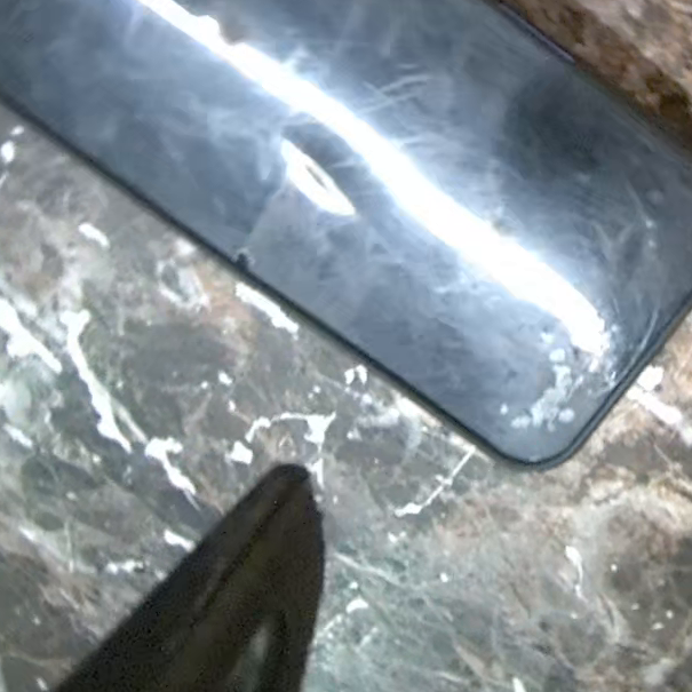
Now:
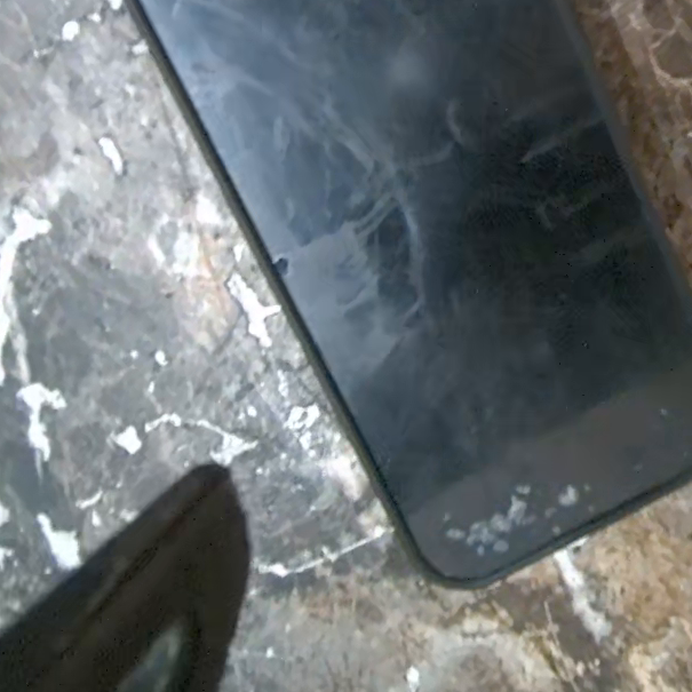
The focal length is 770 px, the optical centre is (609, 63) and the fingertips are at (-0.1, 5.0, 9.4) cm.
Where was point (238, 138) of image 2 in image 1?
[145, 170]
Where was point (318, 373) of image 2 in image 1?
[326, 337]
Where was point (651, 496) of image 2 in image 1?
[685, 310]
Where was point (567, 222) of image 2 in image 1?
[456, 90]
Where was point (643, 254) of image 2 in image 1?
[542, 85]
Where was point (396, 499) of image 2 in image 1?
[452, 414]
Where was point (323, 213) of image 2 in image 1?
[247, 198]
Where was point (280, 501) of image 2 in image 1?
[380, 453]
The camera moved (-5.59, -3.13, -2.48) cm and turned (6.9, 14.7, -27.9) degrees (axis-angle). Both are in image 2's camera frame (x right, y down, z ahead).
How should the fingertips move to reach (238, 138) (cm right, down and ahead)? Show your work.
In image 1: (145, 170)
Lens distortion: small
Without the rotation = (145, 170) rotated by (-6.9, -14.7, 27.9) degrees = (-199, -44)
Parallax in x = -199 - 238 = -437 px
Pixels from centre = -199 - 609 = -808 px
Depth = (focal length * move right - pixels from centre * move ahead) / parallax = (770 * (-5.59) - (-808) * (-2.48)) / (-437) = (-4304.3 - 2003.84) / (-437) = -6308.14 / (-437) = 14.4 cm
Right of the camera = (x - centre x) * depth / focal length = (238 - 609) * 14.4 / 770 = -6.9 cm
Down from the camera = (y - centre y) * depth / focal length = (138 - 63) * 14.4 / 770 = 1.4 cm
Offset = (right, down, depth) - fingertips = (-6.9, 1.4, 14.4) - (-0.1, 5.0, 9.4) = (-6.8, -3.6, 5.0) cm
Between the fingers? no
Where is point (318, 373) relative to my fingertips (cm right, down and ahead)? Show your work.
In image 1: (326, 337)
Lens distortion: small
Without the rotation = (326, 337) rotated by (-6.9, -14.7, 27.9) degrees = (-90, 242)
Parallax in x = -90 - 318 = -408 px
Pixels from centre = -90 - 609 = -699 px
Depth = (focal length * move right - pixels from centre * move ahead) / parallax = (770 * (-5.59) - (-699) * (-2.48)) / (-408) = (-4304.3 - 1733.52) / (-408) = -6037.82 / (-408) = 14.8 cm
Right of the camera ≈ -5.6 cm
Down from the camera ≈ 5.6 cm
Offset = (right, down, depth) - fingertips = (-5.6, 5.6, 14.8) - (-0.1, 5.0, 9.4) = (-5.5, 0.6, 5.4) cm
Between the fingers? no
